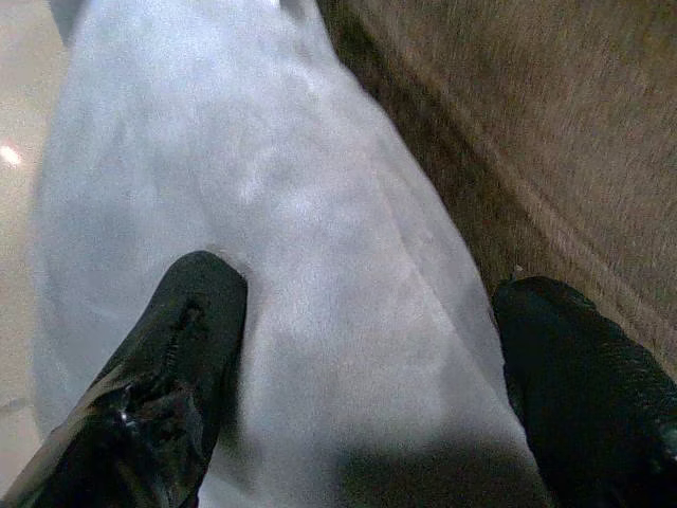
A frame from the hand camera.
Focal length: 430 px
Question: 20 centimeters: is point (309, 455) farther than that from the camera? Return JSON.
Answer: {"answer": false}

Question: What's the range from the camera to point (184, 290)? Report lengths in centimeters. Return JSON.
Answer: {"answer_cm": 8.4}

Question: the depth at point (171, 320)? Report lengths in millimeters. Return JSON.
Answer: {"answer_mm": 73}

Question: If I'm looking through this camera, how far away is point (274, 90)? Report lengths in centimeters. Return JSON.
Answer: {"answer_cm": 11.2}

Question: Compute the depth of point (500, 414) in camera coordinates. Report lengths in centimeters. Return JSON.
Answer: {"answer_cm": 8.1}

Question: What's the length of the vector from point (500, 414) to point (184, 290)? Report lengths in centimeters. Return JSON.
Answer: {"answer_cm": 6.5}

